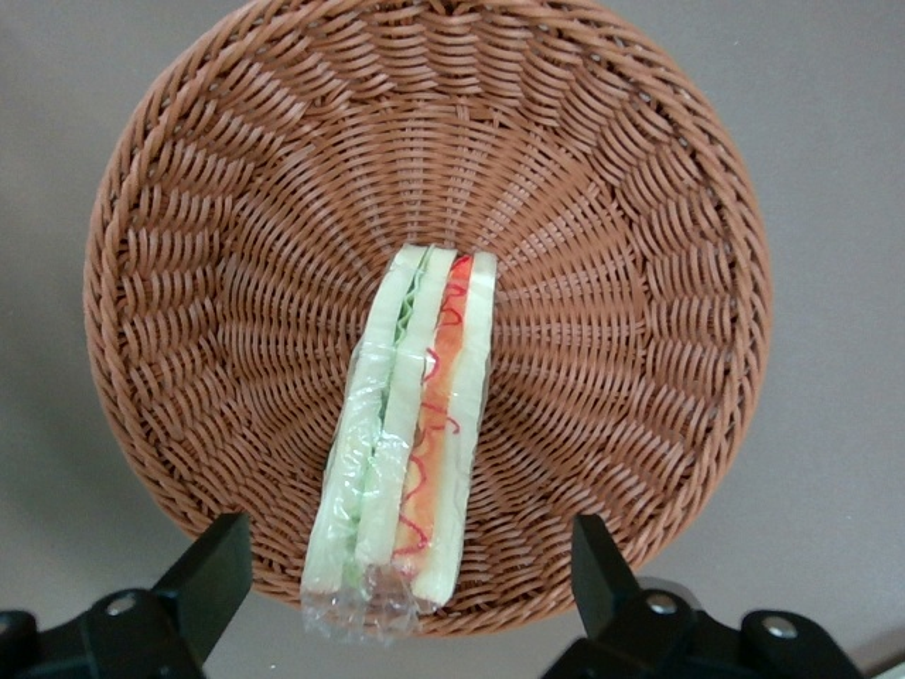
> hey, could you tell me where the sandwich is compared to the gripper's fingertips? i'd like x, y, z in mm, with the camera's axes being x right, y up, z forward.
(-4, 24, 34)
